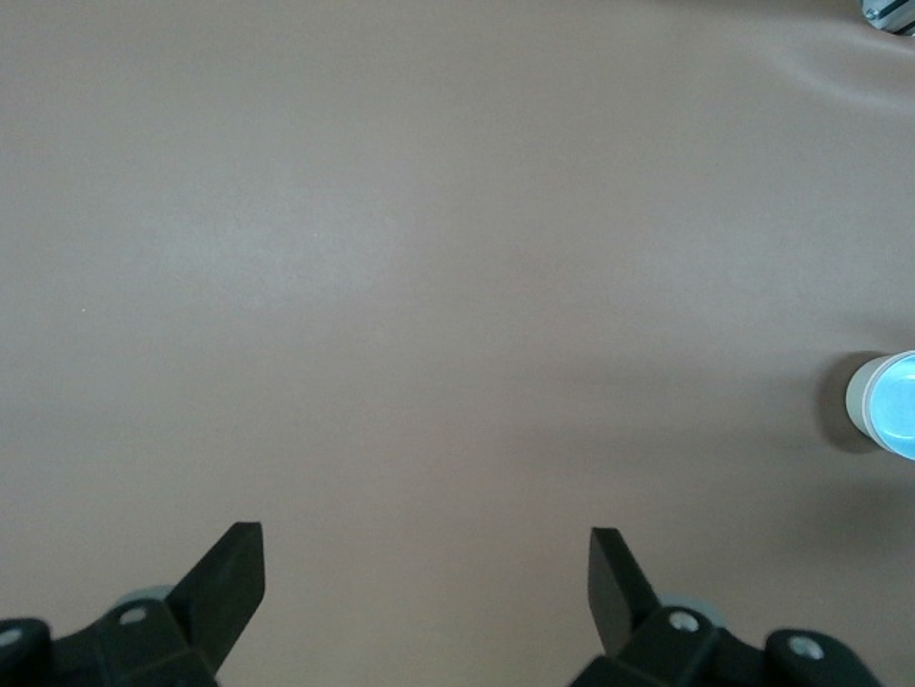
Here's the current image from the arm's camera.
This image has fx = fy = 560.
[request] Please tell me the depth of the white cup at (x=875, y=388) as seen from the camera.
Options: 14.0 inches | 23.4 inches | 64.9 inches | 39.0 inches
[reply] 23.4 inches
